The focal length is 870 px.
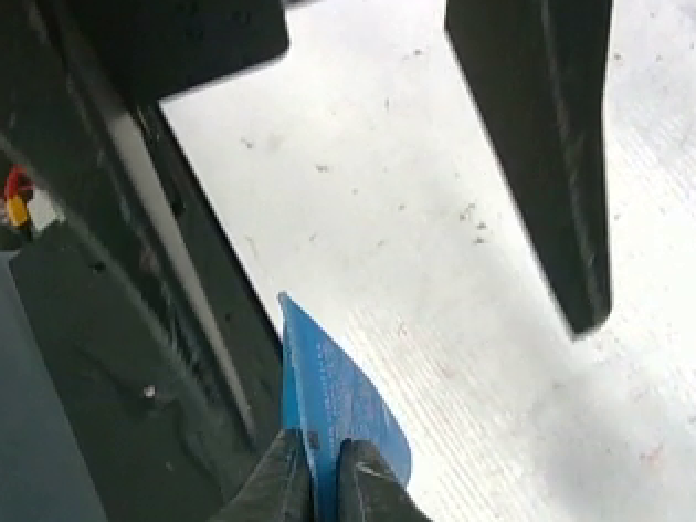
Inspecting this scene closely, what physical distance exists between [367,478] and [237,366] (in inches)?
14.02

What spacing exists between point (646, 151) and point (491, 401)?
0.137m

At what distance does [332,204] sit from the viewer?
0.472m

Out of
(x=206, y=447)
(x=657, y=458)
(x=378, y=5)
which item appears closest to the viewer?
(x=657, y=458)

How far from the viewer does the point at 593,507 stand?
0.373 metres

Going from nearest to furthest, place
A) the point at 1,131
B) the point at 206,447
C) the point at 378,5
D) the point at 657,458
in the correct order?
the point at 1,131, the point at 657,458, the point at 206,447, the point at 378,5

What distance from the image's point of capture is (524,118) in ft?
0.514

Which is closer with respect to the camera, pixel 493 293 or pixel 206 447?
pixel 493 293

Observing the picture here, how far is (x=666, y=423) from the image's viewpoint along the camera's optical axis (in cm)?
37.2

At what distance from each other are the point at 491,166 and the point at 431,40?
83 millimetres

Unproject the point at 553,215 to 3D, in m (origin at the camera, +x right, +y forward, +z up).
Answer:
(0.037, 0.157, 0.008)

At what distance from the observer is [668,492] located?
363mm

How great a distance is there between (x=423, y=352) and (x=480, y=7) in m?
0.281

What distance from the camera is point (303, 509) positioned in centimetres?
10.7

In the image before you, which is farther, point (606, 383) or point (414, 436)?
point (414, 436)

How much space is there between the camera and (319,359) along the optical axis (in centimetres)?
14.0

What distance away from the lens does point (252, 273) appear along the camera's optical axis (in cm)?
47.8

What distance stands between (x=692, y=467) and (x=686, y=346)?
53 mm

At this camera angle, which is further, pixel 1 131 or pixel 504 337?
pixel 504 337

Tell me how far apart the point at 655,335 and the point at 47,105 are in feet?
1.047

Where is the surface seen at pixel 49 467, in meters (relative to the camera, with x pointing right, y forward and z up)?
(-0.173, 0.493, -0.120)

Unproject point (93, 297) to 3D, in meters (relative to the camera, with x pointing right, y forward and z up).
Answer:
(-0.150, 0.512, -0.022)

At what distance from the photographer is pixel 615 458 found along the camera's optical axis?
0.376 meters
